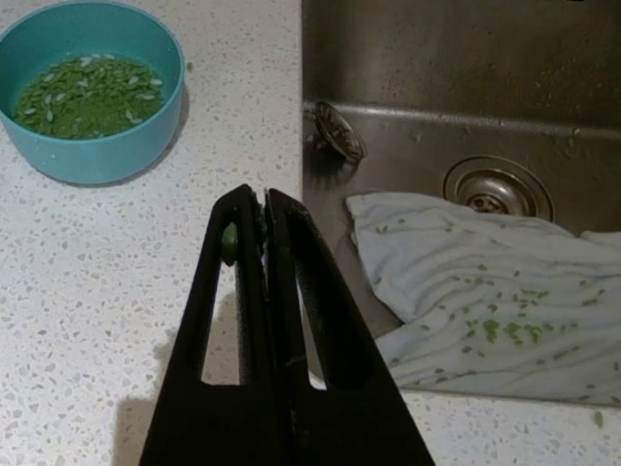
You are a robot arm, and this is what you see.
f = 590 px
* **lens-to-point 85,172 distance:** 294 mm
* **depth to point 465,381:** 475 mm
* **point 574,0 or point 555,426 in front:** point 555,426
* **point 56,381-point 89,104 closer to camera:** point 56,381
* **point 377,90 depth estimate:** 599 mm
